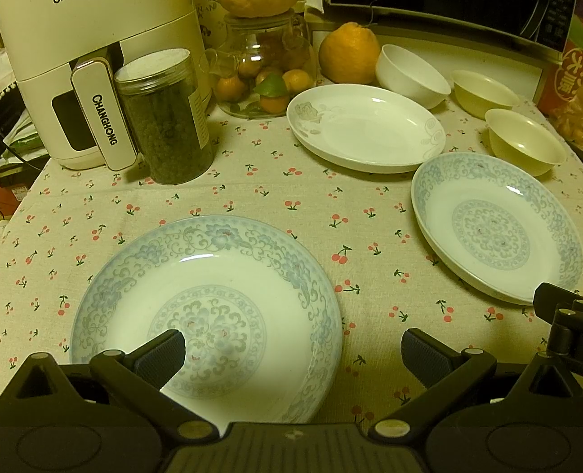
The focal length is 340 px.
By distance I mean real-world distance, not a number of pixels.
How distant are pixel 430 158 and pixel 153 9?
31.1cm

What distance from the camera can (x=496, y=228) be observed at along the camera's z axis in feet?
0.872

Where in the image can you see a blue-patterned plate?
[215,300]

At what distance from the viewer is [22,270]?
256 mm

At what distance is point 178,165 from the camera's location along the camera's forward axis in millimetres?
308

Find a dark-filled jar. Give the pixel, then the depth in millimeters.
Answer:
(162, 115), 265 millimeters

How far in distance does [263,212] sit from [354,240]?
0.082m

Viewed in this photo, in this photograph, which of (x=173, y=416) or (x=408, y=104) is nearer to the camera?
(x=173, y=416)

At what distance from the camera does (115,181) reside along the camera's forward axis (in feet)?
1.084

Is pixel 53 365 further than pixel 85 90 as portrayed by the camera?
No

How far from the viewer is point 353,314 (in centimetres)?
22.3

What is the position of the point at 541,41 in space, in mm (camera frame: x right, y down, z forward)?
(439, -354, 390)

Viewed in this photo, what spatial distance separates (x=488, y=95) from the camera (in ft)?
1.434

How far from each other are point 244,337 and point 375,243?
0.421ft

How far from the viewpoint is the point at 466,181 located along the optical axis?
1.002 feet

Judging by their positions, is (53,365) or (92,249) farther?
(92,249)

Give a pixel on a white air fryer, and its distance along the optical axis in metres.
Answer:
(85, 61), 0.221 metres

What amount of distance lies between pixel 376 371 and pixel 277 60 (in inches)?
14.14

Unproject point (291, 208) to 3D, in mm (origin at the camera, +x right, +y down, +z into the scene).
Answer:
(0, -25, 292)

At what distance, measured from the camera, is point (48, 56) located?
0.232 meters
